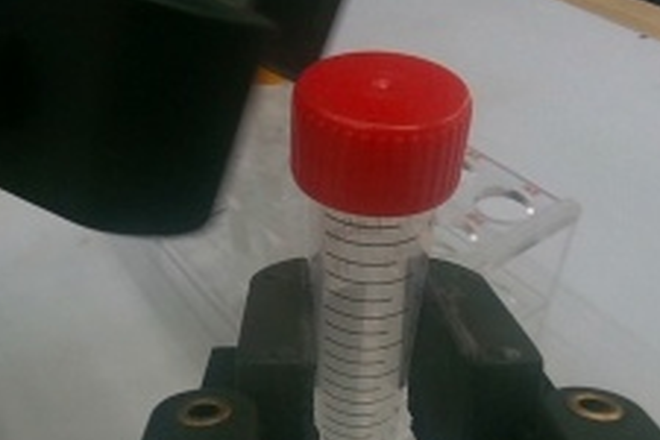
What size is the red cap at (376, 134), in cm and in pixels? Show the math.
Real size: about 1.8 cm
Opposite edges: (294, 134), (467, 134)
Apparent size = 467 - 294 = 173 px
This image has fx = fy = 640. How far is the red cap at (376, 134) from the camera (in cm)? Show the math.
Distance = focal length * real size / apparent size = 640 * 1.8 / 173 = 6.7 cm
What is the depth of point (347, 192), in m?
0.065
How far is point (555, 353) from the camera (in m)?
0.244
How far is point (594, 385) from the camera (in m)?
0.233
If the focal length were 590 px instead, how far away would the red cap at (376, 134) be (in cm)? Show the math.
Distance = focal length * real size / apparent size = 590 * 1.8 / 173 = 6.1 cm
